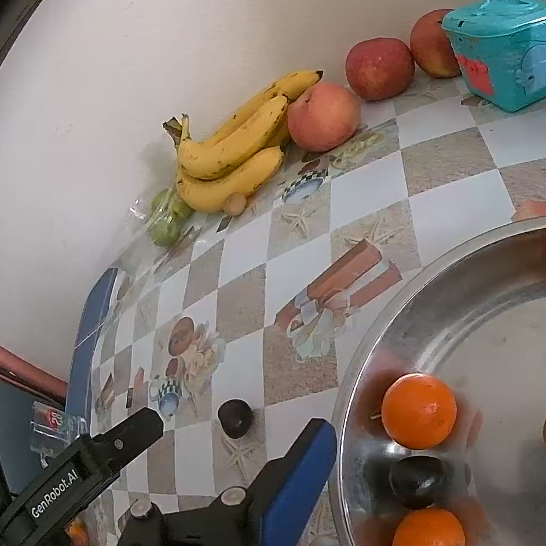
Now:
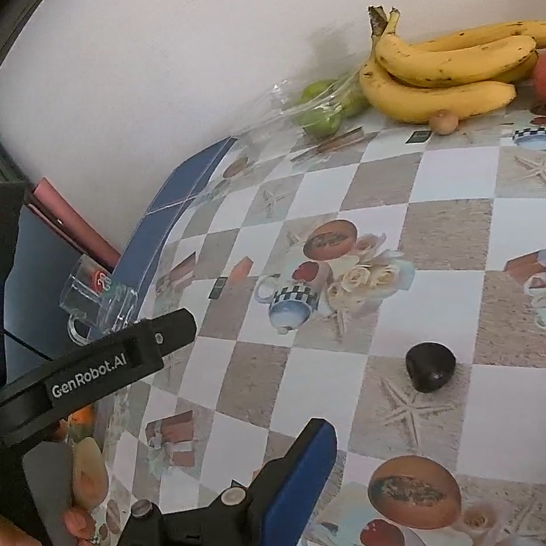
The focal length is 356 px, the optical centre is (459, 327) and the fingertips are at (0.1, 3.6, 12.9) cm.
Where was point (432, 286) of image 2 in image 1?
[235, 353]
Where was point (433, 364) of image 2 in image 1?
[234, 416]
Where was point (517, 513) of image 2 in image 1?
[314, 517]
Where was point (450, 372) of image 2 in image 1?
[249, 418]
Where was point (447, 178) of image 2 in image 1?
[238, 256]
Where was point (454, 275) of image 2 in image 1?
[246, 340]
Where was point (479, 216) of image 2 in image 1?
[258, 282]
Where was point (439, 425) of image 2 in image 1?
[254, 460]
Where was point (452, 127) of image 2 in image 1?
[241, 207]
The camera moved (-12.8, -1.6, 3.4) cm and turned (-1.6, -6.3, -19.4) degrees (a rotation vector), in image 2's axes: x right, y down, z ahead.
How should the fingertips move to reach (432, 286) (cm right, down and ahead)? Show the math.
Same point in image 1: (235, 353)
Lens distortion: too large to triangulate
Depth ~ 22.5 cm
Right of the camera = (x - centre x) * depth / focal length = (432 - 459) * 22.5 / 356 = -1.7 cm
Down from the camera = (y - centre y) * depth / focal length = (286 - 327) * 22.5 / 356 = -2.6 cm
Offset = (right, down, depth) - fingertips = (-1.7, -2.6, 22.5) - (0.1, 3.6, 12.9) = (-1.8, -6.2, 9.6) cm
Is that point where the fingertips would close? no
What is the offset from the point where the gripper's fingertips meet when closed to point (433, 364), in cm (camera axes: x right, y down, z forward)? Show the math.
Same point in image 1: (234, 416)
Lens distortion: too large to triangulate
Depth ~ 18.2 cm
Right of the camera = (x - centre x) * depth / focal length = (433 - 459) * 18.2 / 356 = -1.3 cm
Down from the camera = (y - centre y) * depth / focal length = (364 - 327) * 18.2 / 356 = 1.9 cm
Offset = (right, down, depth) - fingertips = (-1.3, 1.9, 18.2) - (0.1, 3.6, 12.9) = (-1.4, -1.7, 5.3) cm
Is that point where the fingertips would close? no
